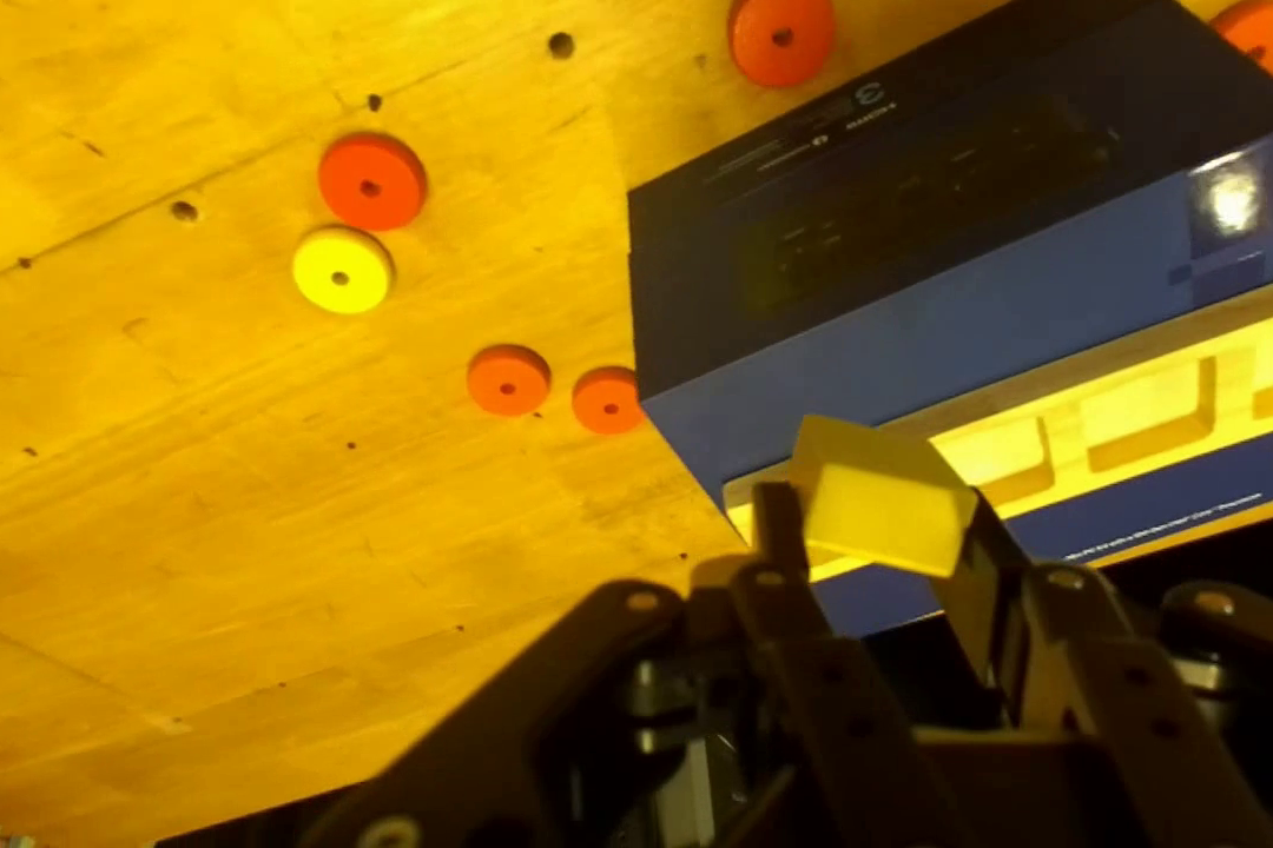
**Supposing the image were spun a quarter turn four times, would the red disc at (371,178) lie to the left or right of the small bright yellow block at (890,504)?**
left

**Zoomed in at the bottom of this image and scrolling up, which of the red disc or the small bright yellow block at (890,504) comes into view first?**
the small bright yellow block

**From the camera's view, to catch the small bright yellow block at (890,504) before it topples sideways into the red disc, put the support on its right or left side?**
left

**To make 'the red disc is ___ the camera than the small bright yellow block at (890,504)' true, which would you put in the blank, closer to or farther from?**
farther from

**Suppose the red disc and the small bright yellow block at (890,504) were shifted, keeping their distances from the camera, so it looked straight through both. Which would be in front, the red disc or the small bright yellow block at (890,504)?**
the small bright yellow block

